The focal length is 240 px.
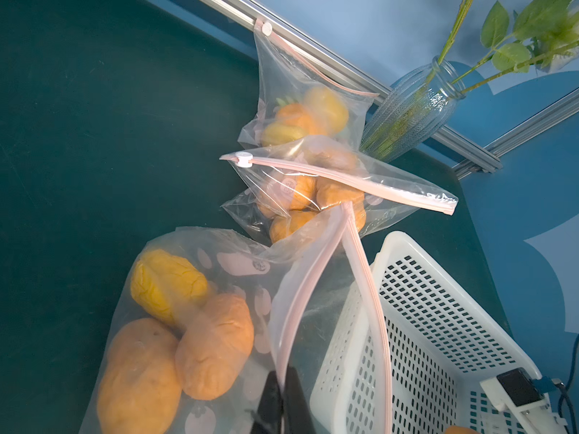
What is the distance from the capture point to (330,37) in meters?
0.467

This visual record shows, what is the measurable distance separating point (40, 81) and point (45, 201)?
136 millimetres

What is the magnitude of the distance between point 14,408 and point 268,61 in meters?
0.452

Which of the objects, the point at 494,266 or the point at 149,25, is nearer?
the point at 149,25

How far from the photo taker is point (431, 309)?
38.1 cm

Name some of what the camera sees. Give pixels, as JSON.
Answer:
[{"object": "open zipper bag", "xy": [240, 263]}]

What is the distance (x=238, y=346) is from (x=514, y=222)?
734mm

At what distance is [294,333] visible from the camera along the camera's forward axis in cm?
9.3

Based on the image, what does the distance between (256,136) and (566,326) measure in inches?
27.96

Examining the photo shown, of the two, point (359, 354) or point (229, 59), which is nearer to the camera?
point (359, 354)

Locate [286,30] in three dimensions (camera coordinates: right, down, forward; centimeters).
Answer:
(-0.7, -29.2, 42.4)

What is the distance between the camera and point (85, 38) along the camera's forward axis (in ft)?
1.018

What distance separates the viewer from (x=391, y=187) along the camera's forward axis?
0.258 metres

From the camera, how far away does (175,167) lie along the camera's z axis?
0.304 meters

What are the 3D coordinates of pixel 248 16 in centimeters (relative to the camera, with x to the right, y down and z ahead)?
(-6.8, -30.5, 40.9)

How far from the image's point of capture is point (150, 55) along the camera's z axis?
1.148 feet

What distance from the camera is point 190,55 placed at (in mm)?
387
